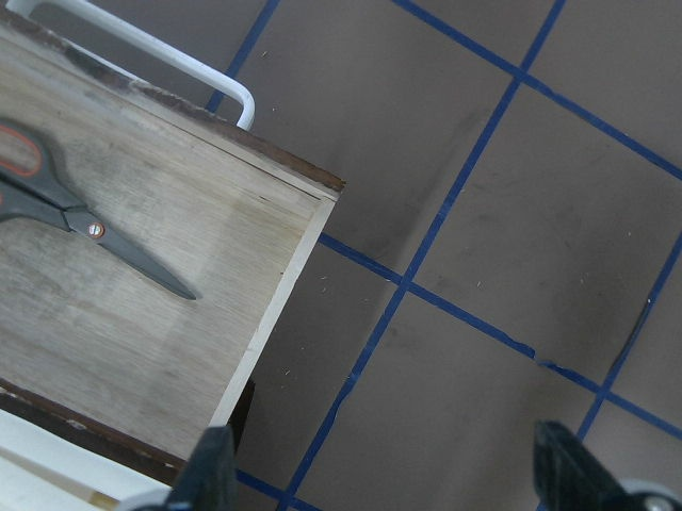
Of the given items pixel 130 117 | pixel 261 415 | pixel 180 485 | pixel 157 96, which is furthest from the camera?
pixel 261 415

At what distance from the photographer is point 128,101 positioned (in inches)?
11.90

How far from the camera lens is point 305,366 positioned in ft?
1.562

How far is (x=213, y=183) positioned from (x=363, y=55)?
216 millimetres

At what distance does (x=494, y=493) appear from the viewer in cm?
49.8

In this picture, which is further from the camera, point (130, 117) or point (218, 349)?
point (218, 349)

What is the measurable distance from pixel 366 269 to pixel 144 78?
10.71 inches

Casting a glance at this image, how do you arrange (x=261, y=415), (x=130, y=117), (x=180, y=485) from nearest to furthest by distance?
1. (x=180, y=485)
2. (x=130, y=117)
3. (x=261, y=415)

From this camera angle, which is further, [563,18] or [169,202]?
[563,18]

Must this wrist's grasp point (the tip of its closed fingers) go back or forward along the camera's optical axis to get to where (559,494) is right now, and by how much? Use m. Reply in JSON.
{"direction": "back", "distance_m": 0.032}

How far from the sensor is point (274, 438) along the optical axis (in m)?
0.475

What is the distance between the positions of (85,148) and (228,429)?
0.915 ft

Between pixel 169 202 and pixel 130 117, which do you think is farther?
pixel 169 202

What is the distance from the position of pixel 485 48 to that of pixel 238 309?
350 mm

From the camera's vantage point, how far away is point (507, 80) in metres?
0.487

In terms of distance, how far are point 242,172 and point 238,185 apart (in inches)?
0.81

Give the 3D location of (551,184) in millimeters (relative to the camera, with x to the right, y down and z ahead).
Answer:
(209, -73, 495)

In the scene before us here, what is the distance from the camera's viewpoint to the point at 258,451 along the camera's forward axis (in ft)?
1.553

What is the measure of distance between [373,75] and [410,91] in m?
0.039

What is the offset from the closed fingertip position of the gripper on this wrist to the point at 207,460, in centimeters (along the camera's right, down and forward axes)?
(-4.6, -0.6, -3.6)

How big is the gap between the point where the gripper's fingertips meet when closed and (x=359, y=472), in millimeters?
357

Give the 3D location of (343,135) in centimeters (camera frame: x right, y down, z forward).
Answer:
(0.1, -11.6, 47.4)

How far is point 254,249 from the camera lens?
35.4 centimetres

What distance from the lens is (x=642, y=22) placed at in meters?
0.498

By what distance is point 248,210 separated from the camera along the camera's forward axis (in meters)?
0.356

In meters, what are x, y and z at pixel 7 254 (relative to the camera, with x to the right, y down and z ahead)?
(-0.225, -0.001, 0.331)

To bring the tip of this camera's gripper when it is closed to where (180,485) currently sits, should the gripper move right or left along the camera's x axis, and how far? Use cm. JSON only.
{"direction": "left", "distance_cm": 4.9}
